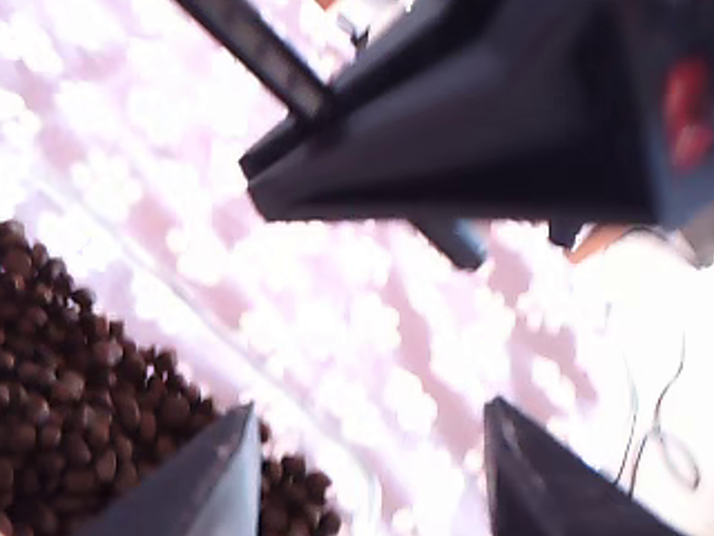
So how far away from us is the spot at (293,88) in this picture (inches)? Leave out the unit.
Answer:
6.8
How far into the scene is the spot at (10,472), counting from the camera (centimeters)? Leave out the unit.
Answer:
29.9
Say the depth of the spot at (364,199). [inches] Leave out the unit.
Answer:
7.3
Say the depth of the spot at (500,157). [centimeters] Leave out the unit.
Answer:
18.4
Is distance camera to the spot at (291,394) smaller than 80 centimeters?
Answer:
Yes.
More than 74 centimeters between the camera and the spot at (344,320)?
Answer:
No.
